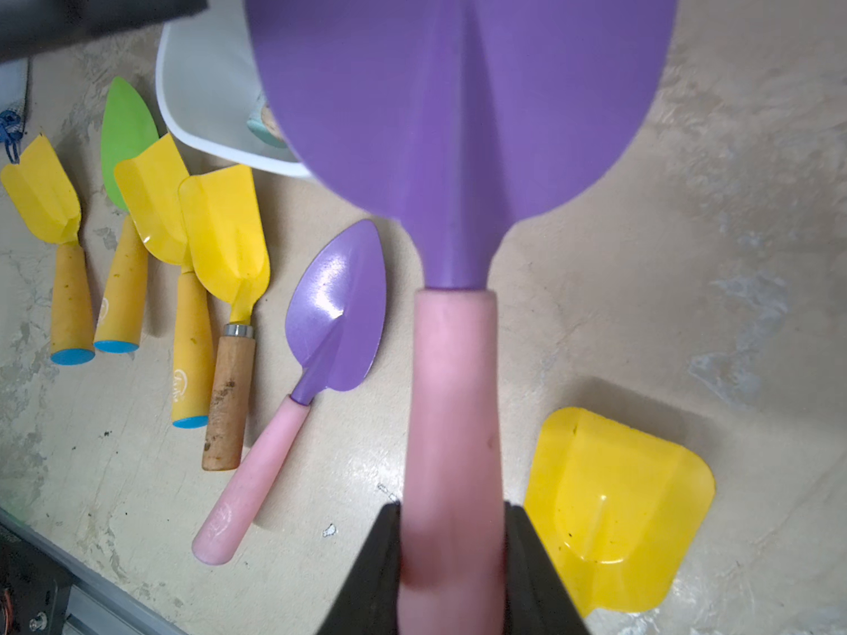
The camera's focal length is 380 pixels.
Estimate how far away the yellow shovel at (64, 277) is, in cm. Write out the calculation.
True size ≈ 20.1 cm
Opposite edges: (27, 147), (88, 360)
Size in the image = sqrt((88 - 27)^2 + (360 - 147)^2) = 222 px
Distance from the camera = focal length * true size / size in the image = 380 * 20.1 / 222 = 34.4 cm
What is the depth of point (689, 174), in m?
0.190
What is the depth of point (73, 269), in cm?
32.5
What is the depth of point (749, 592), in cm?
17.2
